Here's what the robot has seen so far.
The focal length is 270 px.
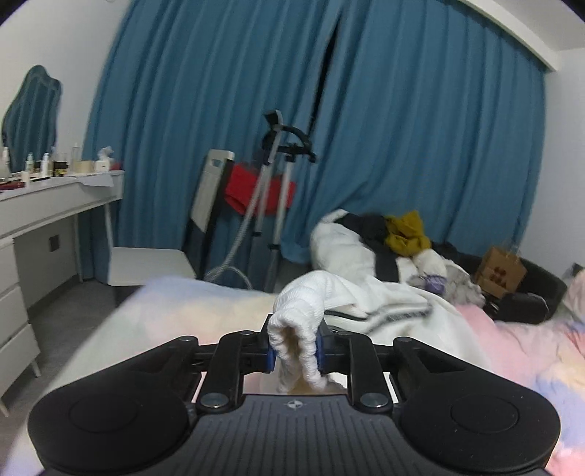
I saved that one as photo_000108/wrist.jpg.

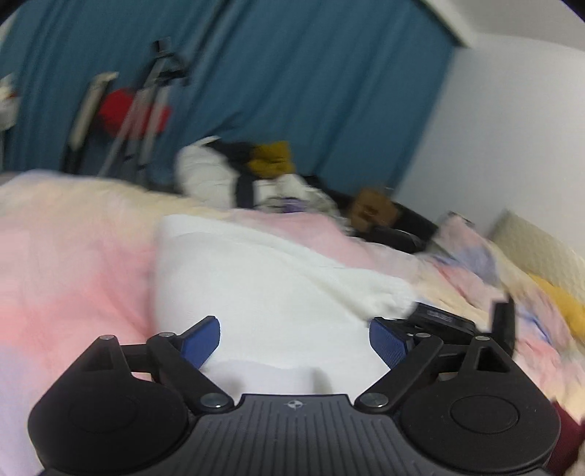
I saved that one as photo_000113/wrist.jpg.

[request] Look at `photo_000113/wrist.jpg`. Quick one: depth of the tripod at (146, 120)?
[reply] approx. 1.22 m
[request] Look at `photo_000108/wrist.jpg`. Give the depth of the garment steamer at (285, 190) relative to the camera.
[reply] approx. 1.29 m
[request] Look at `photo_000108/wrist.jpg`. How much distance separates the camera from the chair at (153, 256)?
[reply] approx. 1.26 m
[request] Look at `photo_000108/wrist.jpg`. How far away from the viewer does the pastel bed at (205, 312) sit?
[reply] approx. 0.47 m
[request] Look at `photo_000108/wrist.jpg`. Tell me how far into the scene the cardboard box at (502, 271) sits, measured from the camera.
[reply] approx. 1.47 m
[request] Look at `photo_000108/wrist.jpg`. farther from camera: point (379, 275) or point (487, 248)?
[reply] point (487, 248)
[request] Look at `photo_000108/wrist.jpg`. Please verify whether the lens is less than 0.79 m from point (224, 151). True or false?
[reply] false
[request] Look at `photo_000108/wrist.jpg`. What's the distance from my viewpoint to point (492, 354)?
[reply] approx. 0.52 m
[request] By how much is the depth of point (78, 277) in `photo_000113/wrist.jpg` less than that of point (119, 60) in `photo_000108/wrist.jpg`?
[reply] 0.84 m
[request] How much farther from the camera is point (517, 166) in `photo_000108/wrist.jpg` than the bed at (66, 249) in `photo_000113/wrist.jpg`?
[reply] 1.20 m
